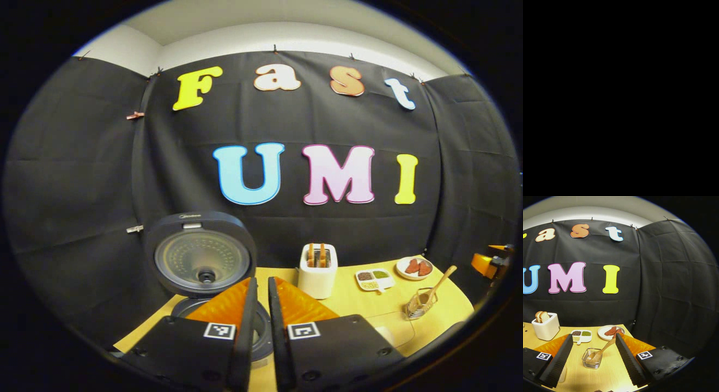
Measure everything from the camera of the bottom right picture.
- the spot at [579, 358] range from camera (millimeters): 293
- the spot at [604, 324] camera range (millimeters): 852
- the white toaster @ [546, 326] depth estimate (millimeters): 337
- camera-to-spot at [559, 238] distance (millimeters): 540
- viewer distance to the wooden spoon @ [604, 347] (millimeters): 266
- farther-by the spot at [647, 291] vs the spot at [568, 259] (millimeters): 323
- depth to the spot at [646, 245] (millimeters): 923
